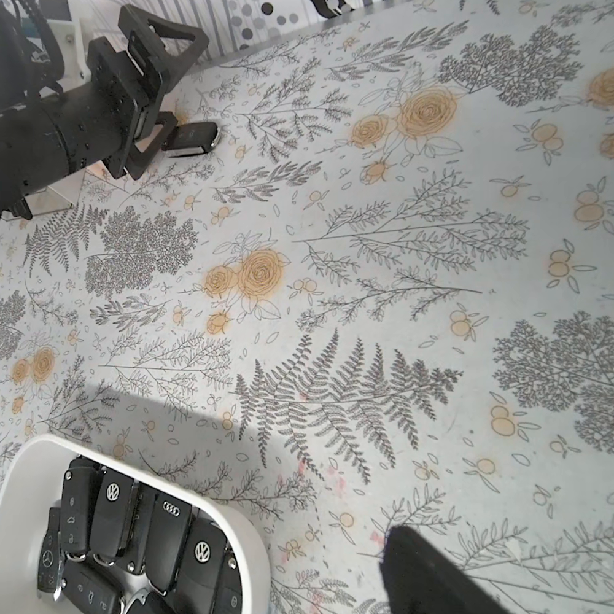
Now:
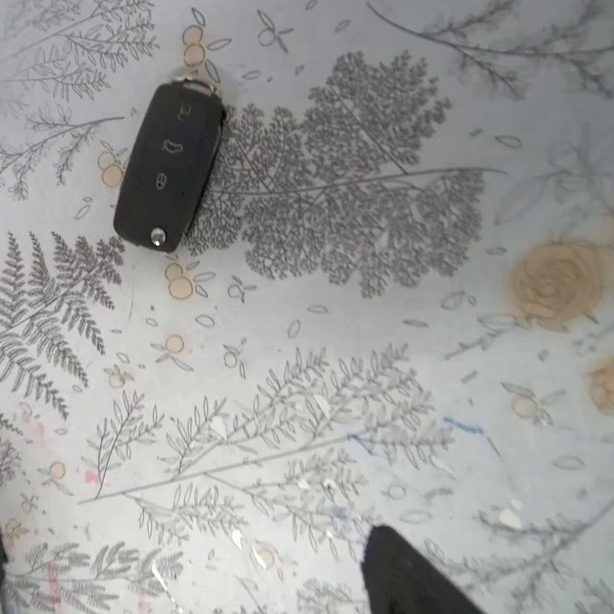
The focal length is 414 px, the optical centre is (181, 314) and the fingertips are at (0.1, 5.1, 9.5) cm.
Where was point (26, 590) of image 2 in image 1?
[288, 601]
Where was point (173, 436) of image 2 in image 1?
[465, 537]
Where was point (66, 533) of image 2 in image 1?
[339, 572]
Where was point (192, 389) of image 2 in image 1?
[494, 507]
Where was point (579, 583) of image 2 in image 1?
out of view
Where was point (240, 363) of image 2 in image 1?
[549, 504]
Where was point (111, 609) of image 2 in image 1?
out of view
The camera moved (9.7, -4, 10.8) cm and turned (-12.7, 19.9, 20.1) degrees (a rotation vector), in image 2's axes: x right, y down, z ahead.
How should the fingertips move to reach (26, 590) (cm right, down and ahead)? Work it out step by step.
Same point in image 1: (288, 601)
Lens distortion: small
Without the rotation = (288, 601) rotated by (12.7, -19.9, -20.1) degrees = (204, 450)
Parallax in x = 204 − 26 = 178 px
Pixels from centre = 204 − 181 = 23 px
Depth = (focal length × move right − pixels from centre × move ahead) ÷ parallax = (414 × 9.7 − 23 × 10.8) ÷ 178 = (4015.8 − 248.4) ÷ 178 = 3767.4 ÷ 178 = 21.2 cm
Right of the camera ≈ -8.0 cm
Down from the camera ≈ 13.3 cm
From the fingertips = (right, down, depth) − fingertips = (-8.0, 13.3, 21.2) − (0.1, 5.1, 9.5) = (-8.1, 8.2, 11.7) cm
Between the fingers? no
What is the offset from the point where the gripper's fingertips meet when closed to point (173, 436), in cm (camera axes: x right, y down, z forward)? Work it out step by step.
Same point in image 1: (465, 537)
Lens distortion: small
Without the rotation = (465, 537) rotated by (12.7, -19.9, -20.1) degrees = (311, 343)
Parallax in x = 311 − 173 = 138 px
Pixels from centre = 311 − 181 = 130 px
Depth = (focal length × move right − pixels from centre × move ahead) ÷ parallax = (414 × 9.7 − 130 × 10.8) ÷ 138 = (4015.8 − 1404) ÷ 138 = 2611.8 ÷ 138 = 18.9 cm
Right of the camera ≈ -0.4 cm
Down from the camera ≈ 5.2 cm
From the fingertips = (right, down, depth) − fingertips = (-0.4, 5.2, 18.9) − (0.1, 5.1, 9.5) = (-0.5, 0.1, 9.4) cm
Between the fingers? no
